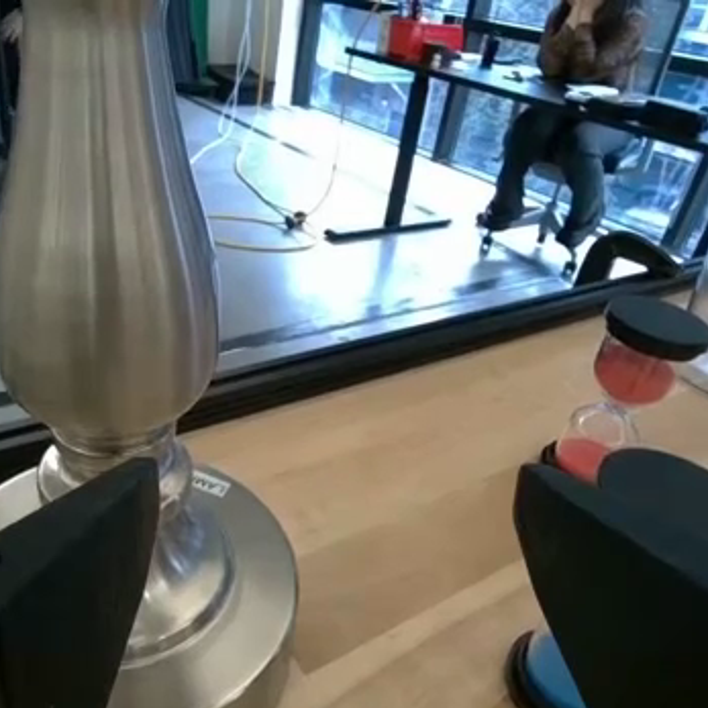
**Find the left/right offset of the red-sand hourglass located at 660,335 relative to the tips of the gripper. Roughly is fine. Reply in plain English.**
It comes to 6 in to the right.

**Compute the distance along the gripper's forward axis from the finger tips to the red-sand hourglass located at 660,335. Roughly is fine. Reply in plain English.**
About 7 in along the axis.

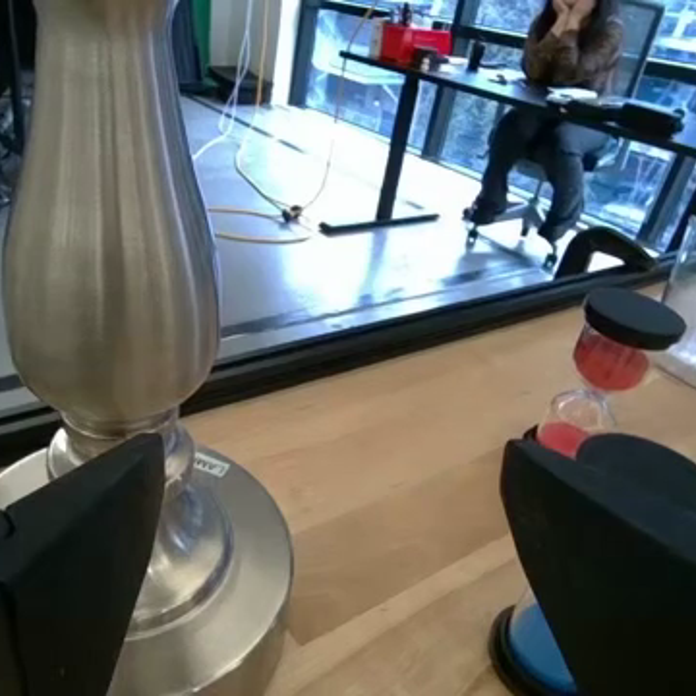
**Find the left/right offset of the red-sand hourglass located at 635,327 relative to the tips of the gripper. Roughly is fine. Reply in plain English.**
It comes to 6 in to the right.

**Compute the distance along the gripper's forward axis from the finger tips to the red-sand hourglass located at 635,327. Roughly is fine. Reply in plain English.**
About 7 in along the axis.

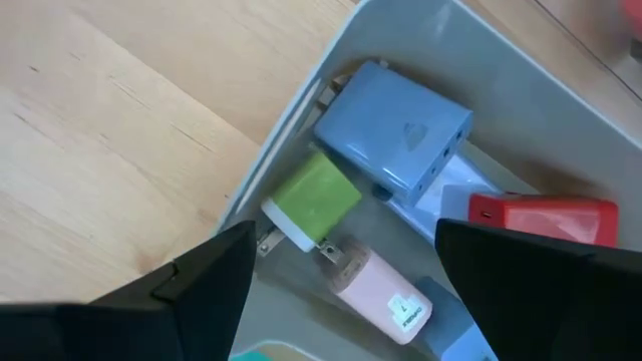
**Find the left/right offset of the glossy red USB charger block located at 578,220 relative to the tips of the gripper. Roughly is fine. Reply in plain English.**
It comes to 4 in to the right.

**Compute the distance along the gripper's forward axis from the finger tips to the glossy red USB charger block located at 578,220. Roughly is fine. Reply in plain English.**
About 1 in along the axis.

